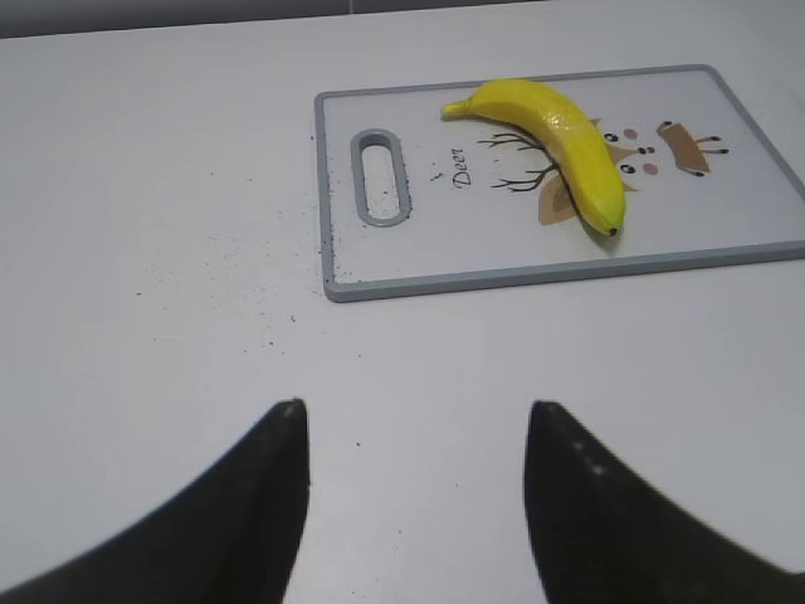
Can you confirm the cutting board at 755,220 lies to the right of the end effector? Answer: yep
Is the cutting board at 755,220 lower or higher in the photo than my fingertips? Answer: higher
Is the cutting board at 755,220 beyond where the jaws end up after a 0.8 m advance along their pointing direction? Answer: nope
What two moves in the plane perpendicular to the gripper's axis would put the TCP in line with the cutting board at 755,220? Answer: right: 0.241 m / down: 0.039 m
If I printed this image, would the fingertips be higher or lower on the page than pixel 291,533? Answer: higher
